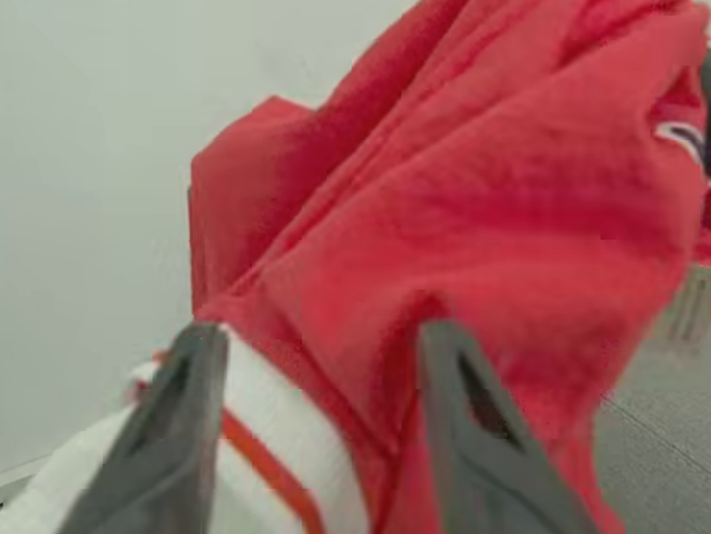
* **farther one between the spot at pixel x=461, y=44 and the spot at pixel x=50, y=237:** spot at pixel x=50, y=237
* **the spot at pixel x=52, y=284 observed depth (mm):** 612
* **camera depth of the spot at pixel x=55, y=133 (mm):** 554
